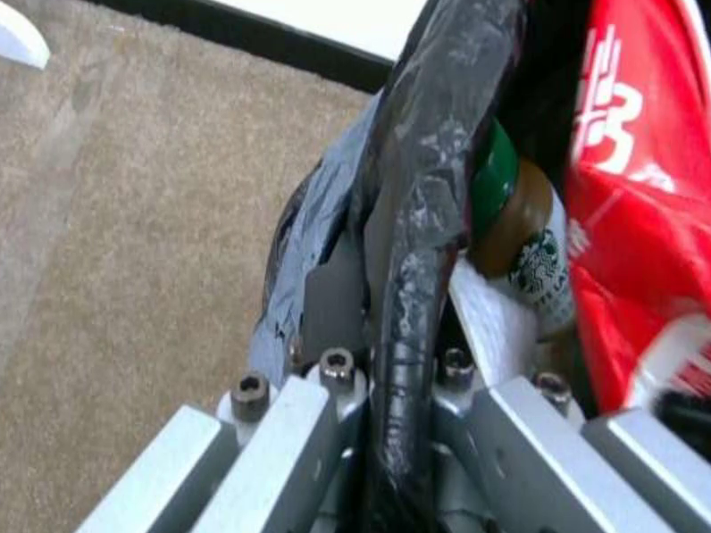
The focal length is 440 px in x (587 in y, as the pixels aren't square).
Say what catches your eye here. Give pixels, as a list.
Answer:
- green-capped bottle (524, 241)

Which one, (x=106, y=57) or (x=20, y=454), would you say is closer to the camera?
(x=20, y=454)

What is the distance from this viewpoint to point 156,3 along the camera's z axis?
0.61 m

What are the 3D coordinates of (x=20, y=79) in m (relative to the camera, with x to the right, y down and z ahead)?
(-0.427, -0.180, 0.524)

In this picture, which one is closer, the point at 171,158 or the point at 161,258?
the point at 161,258

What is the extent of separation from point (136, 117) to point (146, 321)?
22.4cm

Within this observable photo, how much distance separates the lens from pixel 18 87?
51.9cm

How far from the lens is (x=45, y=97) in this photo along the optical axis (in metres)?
0.53

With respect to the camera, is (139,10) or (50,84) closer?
(50,84)

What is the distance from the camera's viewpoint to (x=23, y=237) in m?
0.45

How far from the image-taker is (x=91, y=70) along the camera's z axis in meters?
0.56

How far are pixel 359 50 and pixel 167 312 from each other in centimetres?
40.4

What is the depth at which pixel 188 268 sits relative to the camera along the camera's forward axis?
499mm

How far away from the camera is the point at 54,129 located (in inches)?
20.18

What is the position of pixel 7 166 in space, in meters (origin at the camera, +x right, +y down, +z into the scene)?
(-0.404, -0.087, 0.478)

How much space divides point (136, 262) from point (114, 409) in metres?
0.13

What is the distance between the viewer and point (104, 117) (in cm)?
54.1

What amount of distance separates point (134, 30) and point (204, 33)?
99mm
